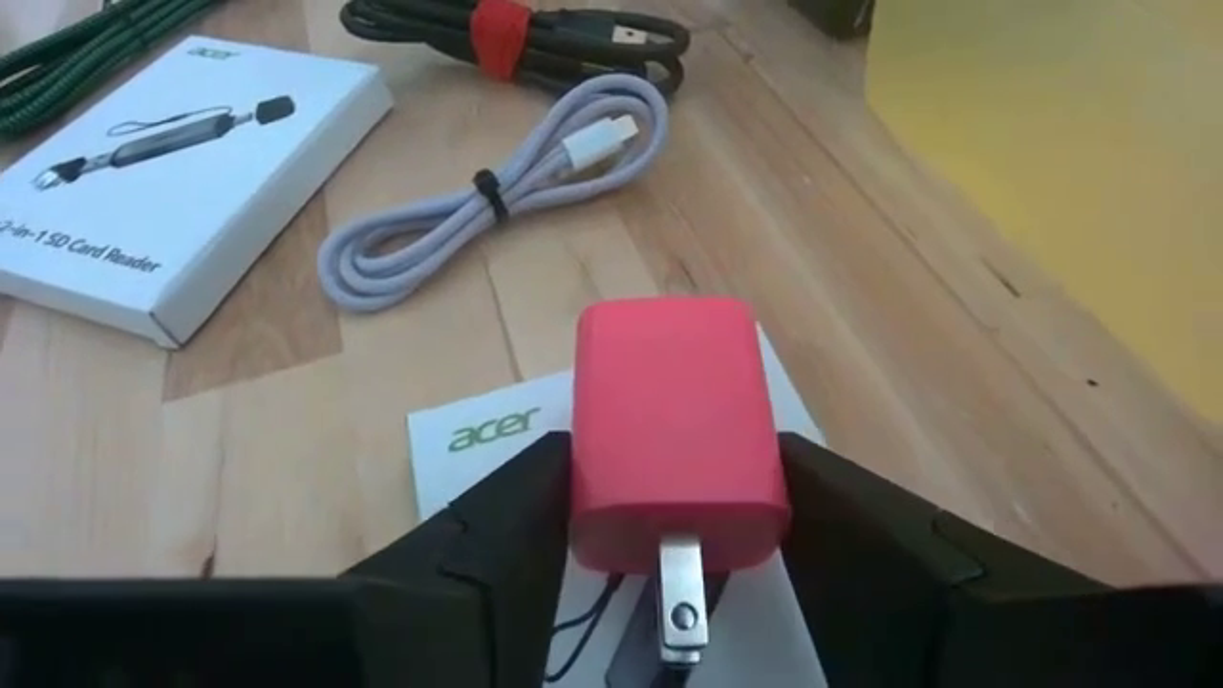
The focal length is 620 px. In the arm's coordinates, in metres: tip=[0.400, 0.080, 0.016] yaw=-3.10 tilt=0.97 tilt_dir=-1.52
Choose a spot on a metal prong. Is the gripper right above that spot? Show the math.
Metal prong: pixel (679, 593)
Going straight down, the gripper lands at: (673, 452)
Error right in the picture: about -0.001 m
Error up in the picture: about -0.025 m
Picture right, in the arm's axes = (cos(yaw), sin(yaw)) = (cos(-3.10), sin(-3.10)) = (-0.999, -0.042)
Picture up, in the arm's axes = (-sin(yaw), cos(yaw)) = (0.042, -0.999)
Move = error right * picture right + error up * picture up = -0.001 * (-0.999, -0.042) + (-0.025) * (0.042, -0.999) = (0.000, 0.025) m
Target = tip + move = (0.400, 0.080) + (0.000, 0.025) = (0.400, 0.105) m
Length of the move = sqrt(0.000^2 + 0.025^2) = 0.025 m
Lined up (within 0.02 m)? 0.025 >= 0.02, so no
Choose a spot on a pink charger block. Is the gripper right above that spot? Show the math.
Pink charger block: pixel (673, 430)
Going straight down, the gripper lands at: (673, 452)
Error right in the picture: about -0.001 m
Error up in the picture: about -0.004 m
Picture right, in the arm's axes = (cos(yaw), sin(yaw)) = (cos(-3.10), sin(-3.10)) = (-0.999, -0.042)
Picture up, in the arm's axes = (-sin(yaw), cos(yaw)) = (0.042, -0.999)
Move = error right * picture right + error up * picture up = -0.001 * (-0.999, -0.042) + (-0.004) * (0.042, -0.999) = (0.001, 0.004) m
Target = tip + move = (0.400, 0.080) + (0.001, 0.004) = (0.401, 0.084) m
Length of the move = sqrt(0.001^2 + 0.004^2) = 0.004 m
Lined up (within 0.02 m)? 0.004 < 0.02, so yes
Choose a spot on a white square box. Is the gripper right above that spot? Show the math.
White square box: pixel (480, 438)
Going straight down, the gripper lands at: (673, 452)
Error right in the picture: about -0.040 m
Error up in the picture: about 0.013 m
Picture right, in the arm's axes = (cos(yaw), sin(yaw)) = (cos(-3.10), sin(-3.10)) = (-0.999, -0.042)
Picture up, in the arm's axes = (-sin(yaw), cos(yaw)) = (0.042, -0.999)
Move = error right * picture right + error up * picture up = -0.040 * (-0.999, -0.042) + 0.013 * (0.042, -0.999) = (0.041, -0.011) m
Target = tip + move = (0.400, 0.080) + (0.041, -0.011) = (0.441, 0.069) m
Length of the move = sqrt(0.041^2 + (-0.011)^2) = 0.042 m
Lined up (within 0.02 m)? 0.042 >= 0.02, so no
